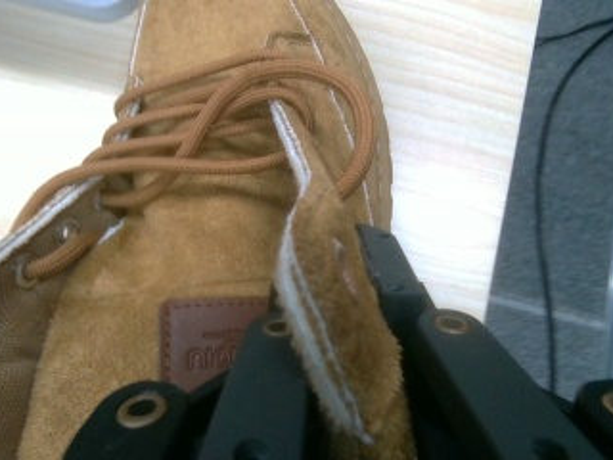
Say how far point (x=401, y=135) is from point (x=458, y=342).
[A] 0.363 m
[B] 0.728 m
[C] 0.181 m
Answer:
[C]
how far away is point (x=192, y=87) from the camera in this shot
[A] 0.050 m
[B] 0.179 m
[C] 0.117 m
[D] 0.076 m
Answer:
[B]
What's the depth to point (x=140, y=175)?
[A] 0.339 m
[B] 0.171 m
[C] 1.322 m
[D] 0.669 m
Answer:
[B]
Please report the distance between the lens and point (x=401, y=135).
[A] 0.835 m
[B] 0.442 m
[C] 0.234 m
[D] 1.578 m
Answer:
[C]
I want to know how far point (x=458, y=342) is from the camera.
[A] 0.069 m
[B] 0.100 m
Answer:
[A]
